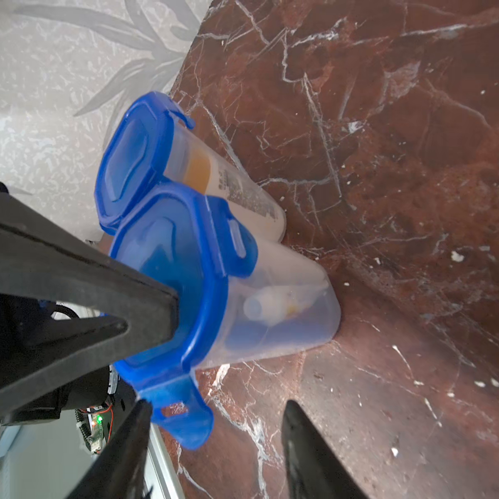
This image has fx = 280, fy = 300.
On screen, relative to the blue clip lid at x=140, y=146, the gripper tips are lower.
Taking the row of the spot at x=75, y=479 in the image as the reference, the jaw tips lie above it.
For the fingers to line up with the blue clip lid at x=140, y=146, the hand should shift 4.6cm to the left.
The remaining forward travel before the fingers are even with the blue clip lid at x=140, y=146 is 11.9cm.
